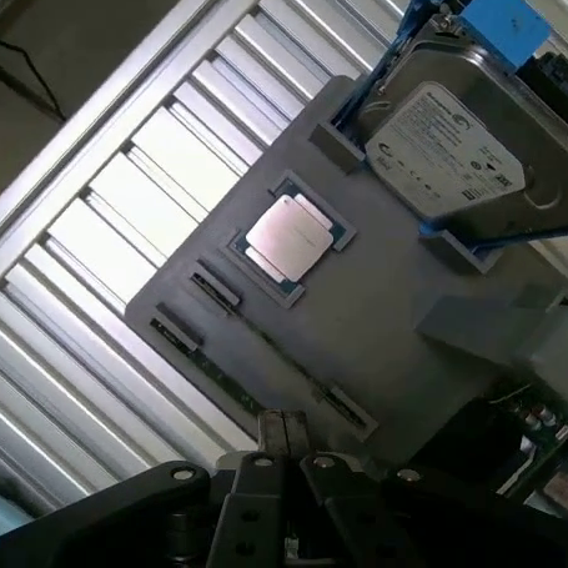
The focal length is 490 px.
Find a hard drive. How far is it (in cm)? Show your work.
Location: (446, 157)
Opposite edges: (389, 75), (564, 230)
Apparent size = sqrt((564 - 389)^2 + (230 - 75)^2) = 234 px
Real size: about 9.9 cm
Distance from the camera = focal length * real size / apparent size = 490 * 9.9 / 234 = 20.7 cm
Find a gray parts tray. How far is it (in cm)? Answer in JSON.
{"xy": [385, 342], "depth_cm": 30.9}
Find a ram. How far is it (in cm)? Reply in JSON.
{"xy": [221, 371], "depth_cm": 30.5}
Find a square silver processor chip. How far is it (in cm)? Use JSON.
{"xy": [287, 237], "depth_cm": 29.4}
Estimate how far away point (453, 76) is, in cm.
17.7
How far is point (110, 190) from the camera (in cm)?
31.5
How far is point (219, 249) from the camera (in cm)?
29.7
